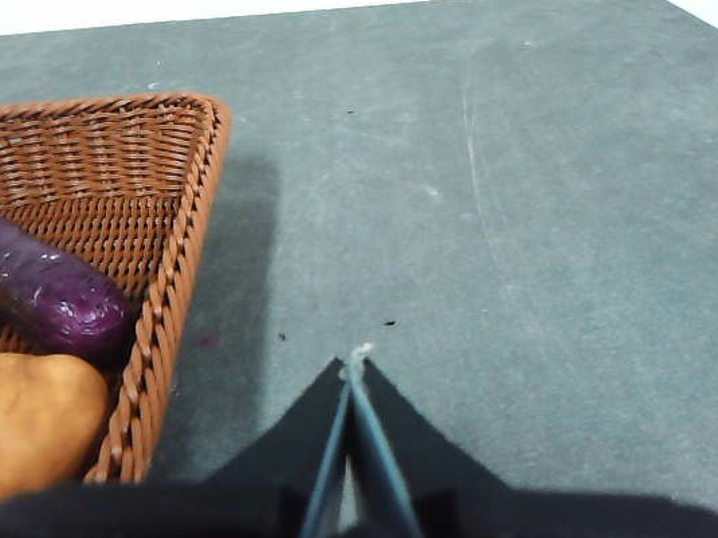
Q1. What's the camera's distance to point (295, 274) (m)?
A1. About 0.328 m from the camera.

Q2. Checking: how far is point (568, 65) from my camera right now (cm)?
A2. That's 53.1 cm.

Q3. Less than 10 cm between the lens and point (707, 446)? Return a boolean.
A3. false

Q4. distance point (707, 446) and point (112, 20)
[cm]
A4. Looks like 69.8 cm.

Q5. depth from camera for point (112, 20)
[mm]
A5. Maybe 678 mm.

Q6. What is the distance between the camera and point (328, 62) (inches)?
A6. Around 22.3 in.

